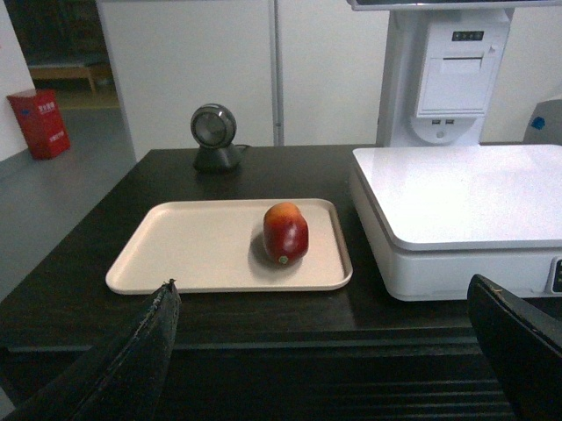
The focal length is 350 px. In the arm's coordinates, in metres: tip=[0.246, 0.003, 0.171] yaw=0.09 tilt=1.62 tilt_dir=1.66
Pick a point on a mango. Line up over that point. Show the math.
Mango: pixel (286, 233)
Going straight down, the gripper lands: below the image
Error right in the image ≈ -0.012 m
Error up in the image ≈ 0.294 m
Image right, in the arm's axes = (cos(yaw), sin(yaw)) = (cos(0.09), sin(0.09)) = (0.996, 0.090)
Image up, in the arm's axes = (-sin(yaw), cos(yaw)) = (-0.090, 0.996)
Move = error right × image right + error up × image up = -0.012 × (0.996, 0.090) + 0.294 × (-0.090, 0.996) = (-0.038, 0.292) m
Target = tip + move = (0.246, 0.003) + (-0.038, 0.292) = (0.208, 0.295) m
Distance to move = √((-0.038)² + 0.292²) = 0.294 m
Already lined up (within 0.02 m)? 0.294 ≥ 0.02, so no
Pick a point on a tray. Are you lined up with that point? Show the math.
Tray: pixel (192, 246)
Going straight down, the gripper lands: below the image
Error right in the image ≈ -0.144 m
Error up in the image ≈ 0.345 m
Image right, in the arm's axes = (cos(yaw), sin(yaw)) = (cos(0.09), sin(0.09)) = (0.996, 0.090)
Image up, in the arm's axes = (-sin(yaw), cos(yaw)) = (-0.090, 0.996)
Move = error right × image right + error up × image up = -0.144 × (0.996, 0.090) + 0.345 × (-0.090, 0.996) = (-0.174, 0.331) m
Target = tip + move = (0.246, 0.003) + (-0.174, 0.331) = (0.072, 0.334) m
Distance to move = √((-0.174)² + 0.331²) = 0.374 m
Lined up (within 0.02 m)? 0.374 ≥ 0.02, so no
